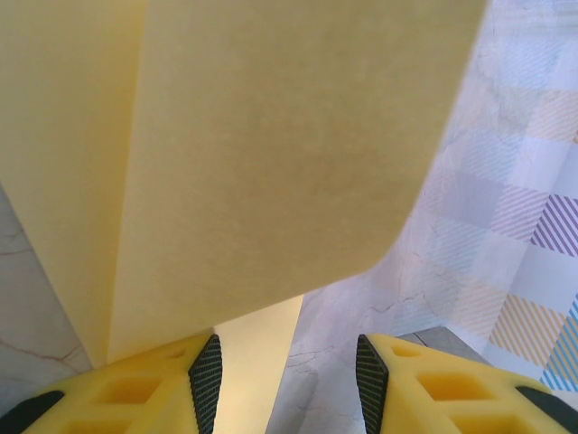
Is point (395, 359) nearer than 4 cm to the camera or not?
No.
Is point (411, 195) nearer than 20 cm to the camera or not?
Yes.
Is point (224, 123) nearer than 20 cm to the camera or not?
Yes.
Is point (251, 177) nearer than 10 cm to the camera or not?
Yes.
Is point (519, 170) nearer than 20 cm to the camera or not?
No.
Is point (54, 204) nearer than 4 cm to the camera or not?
No.
